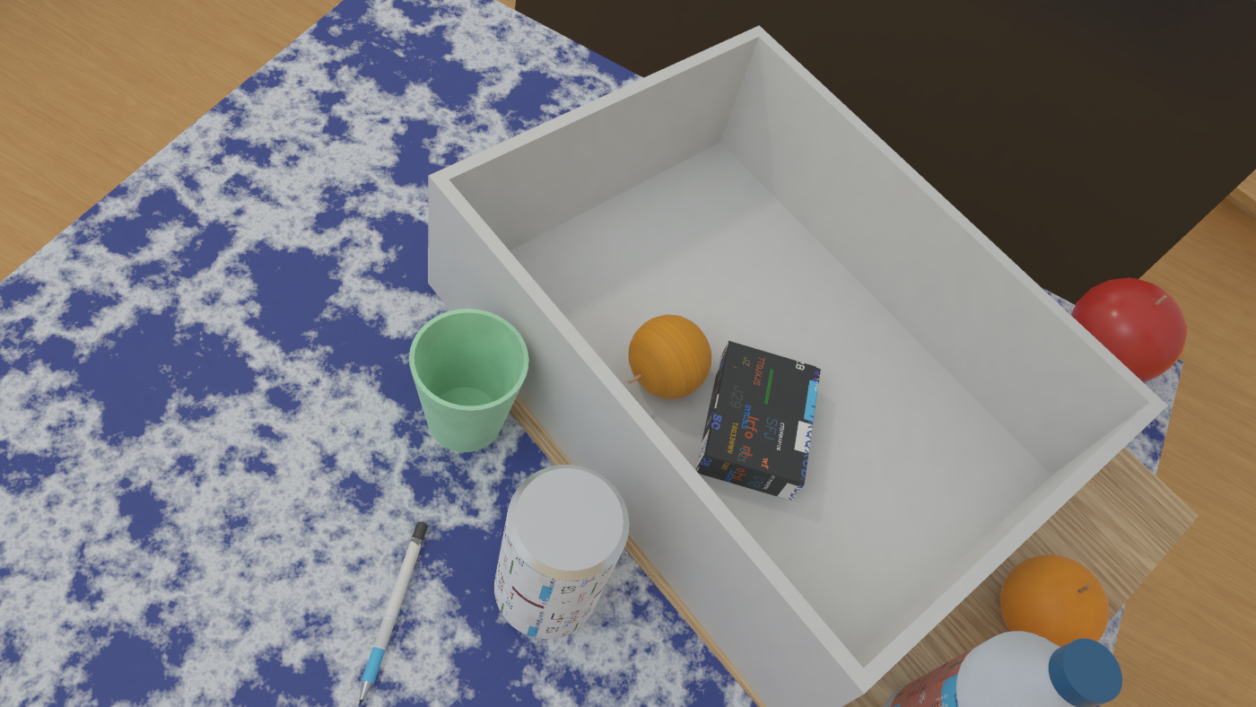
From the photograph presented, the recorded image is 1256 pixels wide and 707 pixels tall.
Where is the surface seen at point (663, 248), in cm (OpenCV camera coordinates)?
(2.8, -8.3, 77.7)

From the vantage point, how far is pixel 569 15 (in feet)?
3.948

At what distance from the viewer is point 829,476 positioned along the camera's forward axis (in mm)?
697

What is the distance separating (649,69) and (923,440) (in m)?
0.662

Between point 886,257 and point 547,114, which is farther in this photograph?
point 547,114

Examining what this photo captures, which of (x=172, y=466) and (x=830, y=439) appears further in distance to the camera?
(x=830, y=439)

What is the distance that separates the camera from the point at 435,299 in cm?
72.1

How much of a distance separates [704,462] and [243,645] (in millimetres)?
308

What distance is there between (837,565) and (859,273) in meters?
0.249

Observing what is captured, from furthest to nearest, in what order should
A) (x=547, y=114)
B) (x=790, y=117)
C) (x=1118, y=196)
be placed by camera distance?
(x=1118, y=196) → (x=547, y=114) → (x=790, y=117)

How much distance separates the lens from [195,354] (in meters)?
0.664

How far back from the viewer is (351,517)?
625mm

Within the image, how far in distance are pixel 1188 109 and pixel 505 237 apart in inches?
26.04

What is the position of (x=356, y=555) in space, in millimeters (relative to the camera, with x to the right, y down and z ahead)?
(-170, 127, 613)

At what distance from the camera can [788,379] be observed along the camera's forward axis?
0.699 meters

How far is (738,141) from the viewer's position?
828 millimetres

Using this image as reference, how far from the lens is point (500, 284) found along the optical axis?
24.33 inches
